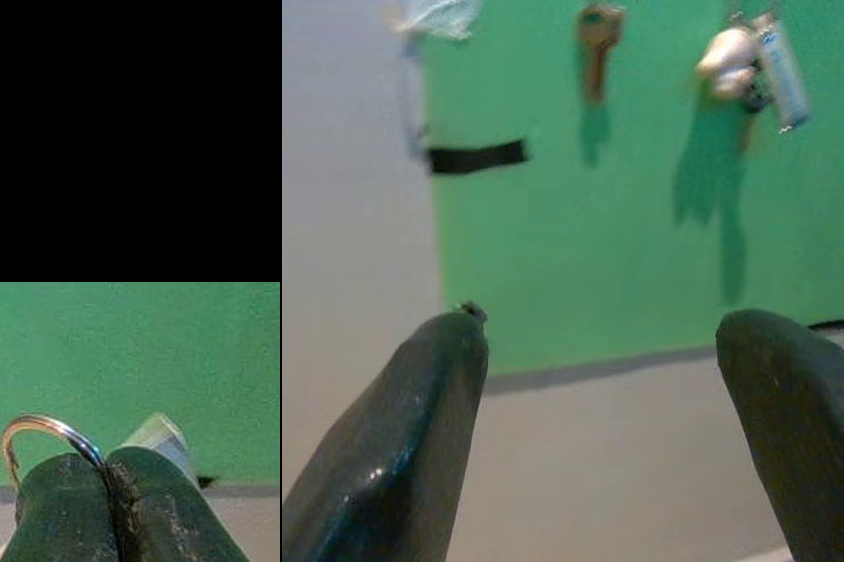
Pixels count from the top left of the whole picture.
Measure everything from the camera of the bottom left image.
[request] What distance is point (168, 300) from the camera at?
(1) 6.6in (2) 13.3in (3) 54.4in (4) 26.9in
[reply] 2
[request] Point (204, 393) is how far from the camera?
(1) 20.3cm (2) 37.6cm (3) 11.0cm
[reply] 2
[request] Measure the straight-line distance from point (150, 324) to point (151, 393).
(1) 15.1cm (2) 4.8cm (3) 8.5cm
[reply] 2
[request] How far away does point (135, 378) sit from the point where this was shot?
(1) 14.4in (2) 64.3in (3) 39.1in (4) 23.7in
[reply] 1
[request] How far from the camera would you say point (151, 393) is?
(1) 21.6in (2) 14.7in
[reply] 2
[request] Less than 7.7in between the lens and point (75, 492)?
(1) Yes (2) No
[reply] 1
